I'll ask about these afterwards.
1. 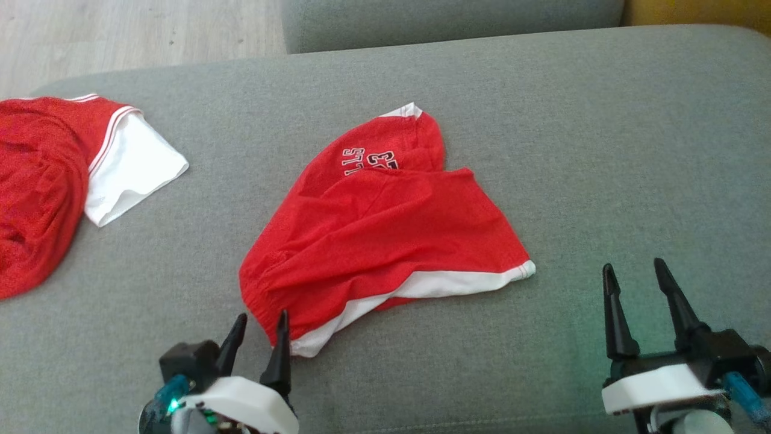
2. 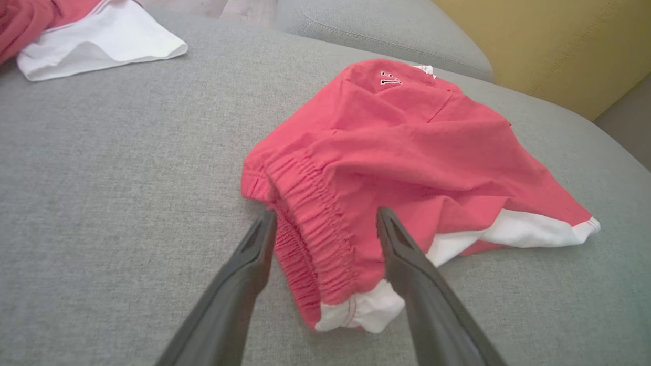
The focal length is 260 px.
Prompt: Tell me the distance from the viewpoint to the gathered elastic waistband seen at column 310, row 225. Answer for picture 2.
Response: ~11.8 centimetres

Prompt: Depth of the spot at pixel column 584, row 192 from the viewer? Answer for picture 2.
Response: ~28.2 centimetres

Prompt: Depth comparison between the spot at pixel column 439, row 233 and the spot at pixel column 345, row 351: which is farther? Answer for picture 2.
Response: the spot at pixel column 439, row 233

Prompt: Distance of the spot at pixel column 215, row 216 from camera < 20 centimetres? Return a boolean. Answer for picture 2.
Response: true

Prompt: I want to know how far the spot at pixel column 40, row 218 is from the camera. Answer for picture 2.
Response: ~12.9 centimetres

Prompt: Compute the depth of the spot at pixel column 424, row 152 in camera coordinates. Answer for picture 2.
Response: ~18.2 centimetres

